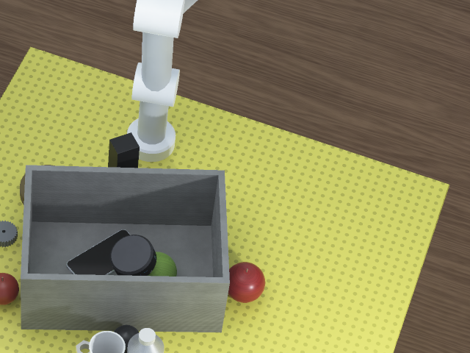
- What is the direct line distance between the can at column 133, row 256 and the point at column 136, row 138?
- 0.35 meters.
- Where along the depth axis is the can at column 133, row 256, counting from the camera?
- 3.15 meters.
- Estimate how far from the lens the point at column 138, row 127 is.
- 3.40 meters.
